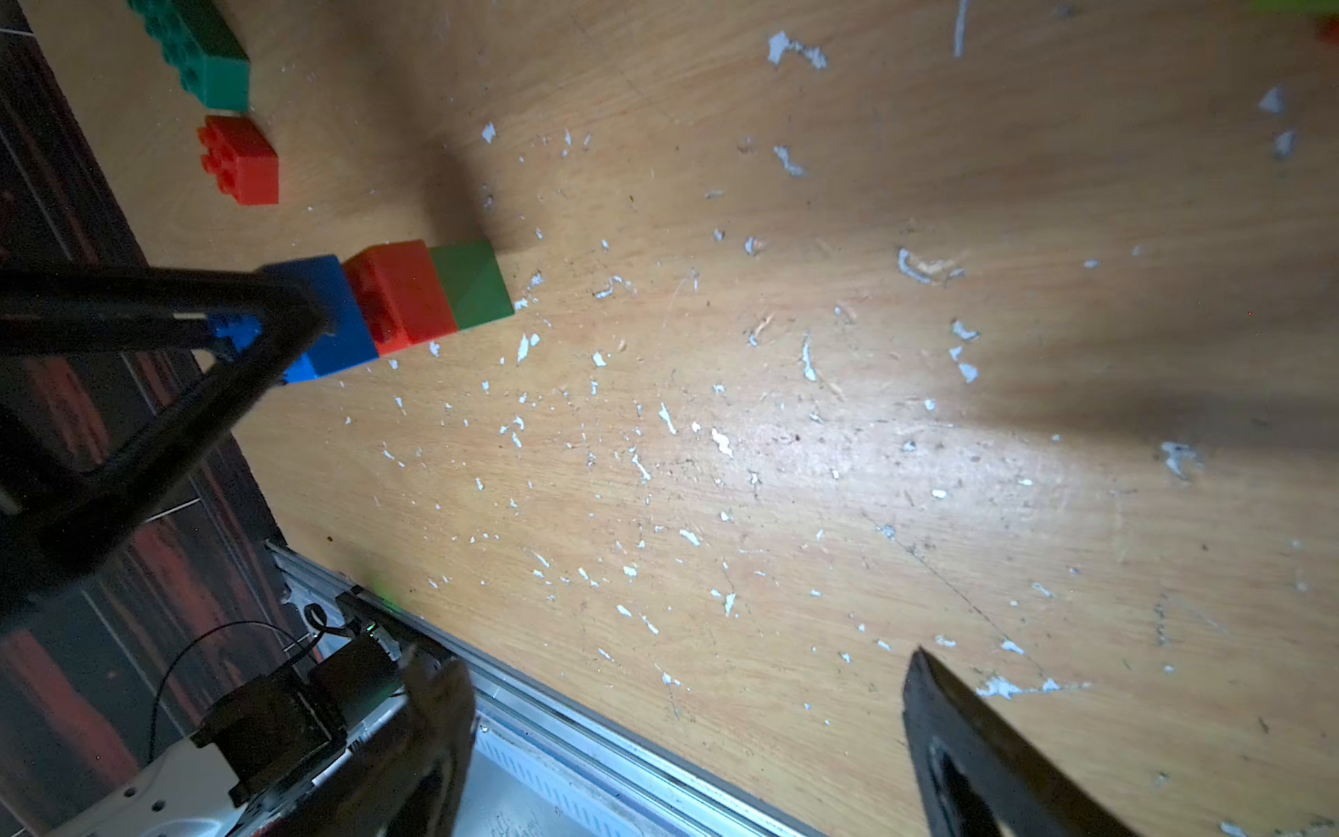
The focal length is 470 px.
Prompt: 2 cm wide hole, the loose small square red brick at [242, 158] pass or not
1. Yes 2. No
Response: 2.

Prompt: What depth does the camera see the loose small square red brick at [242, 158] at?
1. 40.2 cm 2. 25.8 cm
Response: 2.

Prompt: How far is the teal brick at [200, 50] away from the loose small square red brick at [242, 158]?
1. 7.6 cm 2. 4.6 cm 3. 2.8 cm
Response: 2.

